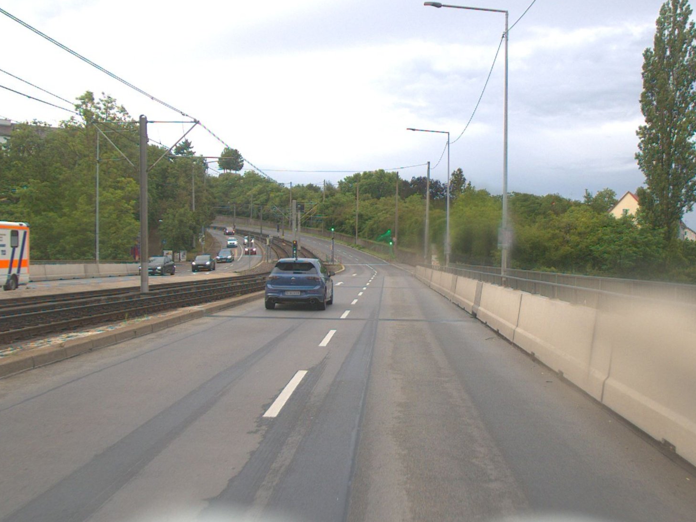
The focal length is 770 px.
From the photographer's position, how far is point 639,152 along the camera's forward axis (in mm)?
74840

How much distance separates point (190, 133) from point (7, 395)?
20.9 m

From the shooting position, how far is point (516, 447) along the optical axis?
6.28 meters

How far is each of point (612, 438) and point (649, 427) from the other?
35 cm

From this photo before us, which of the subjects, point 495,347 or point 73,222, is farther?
point 73,222

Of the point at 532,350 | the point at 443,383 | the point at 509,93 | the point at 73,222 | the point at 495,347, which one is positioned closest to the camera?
the point at 443,383

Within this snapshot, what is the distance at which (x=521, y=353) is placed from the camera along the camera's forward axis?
12.8m

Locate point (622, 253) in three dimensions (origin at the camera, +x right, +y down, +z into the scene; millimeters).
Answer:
(23356, -578, 63916)

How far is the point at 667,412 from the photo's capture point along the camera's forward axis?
6.47m

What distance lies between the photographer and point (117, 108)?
72976 millimetres

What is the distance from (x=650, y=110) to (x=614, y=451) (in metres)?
75.2

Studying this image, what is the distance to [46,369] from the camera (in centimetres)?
1061

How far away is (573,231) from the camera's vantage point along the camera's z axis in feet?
237

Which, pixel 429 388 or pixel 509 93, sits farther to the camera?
pixel 509 93

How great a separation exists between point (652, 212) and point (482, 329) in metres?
62.8

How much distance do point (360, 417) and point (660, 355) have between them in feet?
9.35

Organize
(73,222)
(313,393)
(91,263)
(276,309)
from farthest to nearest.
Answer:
(73,222) > (91,263) > (276,309) > (313,393)

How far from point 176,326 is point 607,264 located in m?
60.9

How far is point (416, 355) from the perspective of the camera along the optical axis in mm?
12394

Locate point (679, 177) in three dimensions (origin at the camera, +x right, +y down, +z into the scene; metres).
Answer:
(32.34, -7.78, 73.03)

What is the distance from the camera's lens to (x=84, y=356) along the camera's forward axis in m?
11.9

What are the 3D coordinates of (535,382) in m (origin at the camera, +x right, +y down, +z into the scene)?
(2.42, 1.50, 9.81)

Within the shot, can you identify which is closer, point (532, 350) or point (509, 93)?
point (532, 350)
